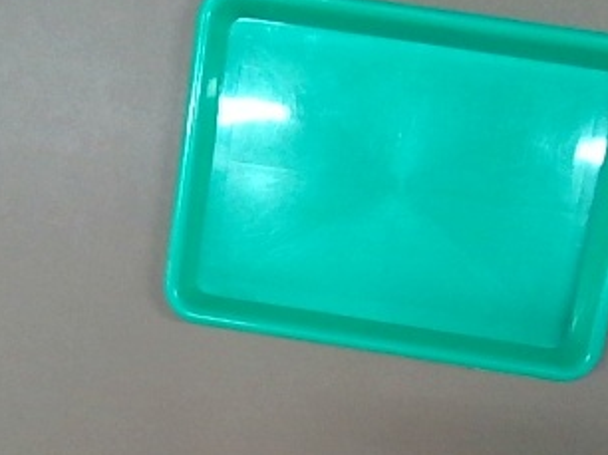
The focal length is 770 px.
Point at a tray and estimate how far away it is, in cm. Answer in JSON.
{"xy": [408, 183], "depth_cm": 59.1}
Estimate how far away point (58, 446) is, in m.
0.64
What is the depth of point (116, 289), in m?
0.62
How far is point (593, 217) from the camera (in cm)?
58.5
